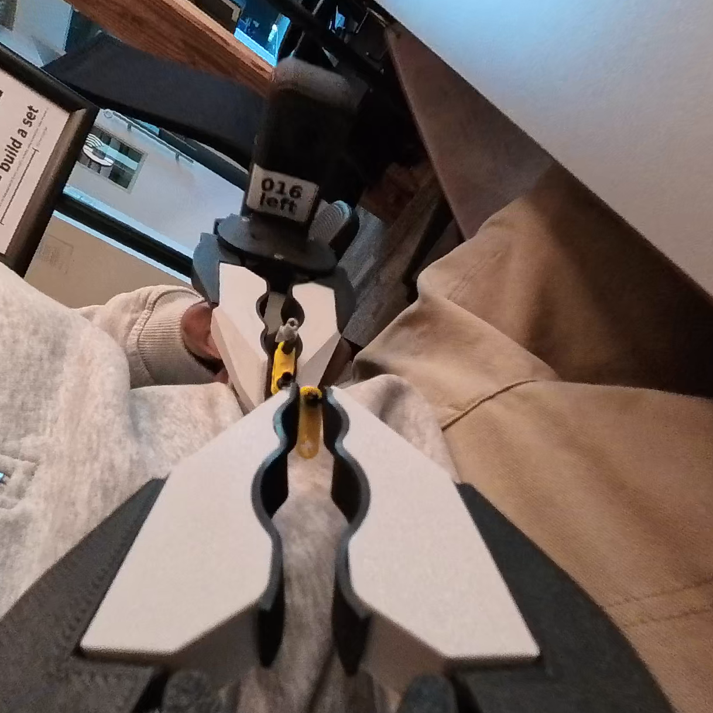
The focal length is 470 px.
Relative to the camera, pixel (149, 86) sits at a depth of 109 centimetres.
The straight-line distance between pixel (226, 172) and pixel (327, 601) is 525 centimetres.
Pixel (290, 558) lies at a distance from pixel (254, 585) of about 9 centimetres.
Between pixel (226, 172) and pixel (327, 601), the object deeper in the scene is pixel (226, 172).
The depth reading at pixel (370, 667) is 7 centimetres.
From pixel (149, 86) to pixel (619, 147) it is 118 centimetres.
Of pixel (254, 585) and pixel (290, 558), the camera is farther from pixel (290, 558).
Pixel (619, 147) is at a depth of 16 centimetres.
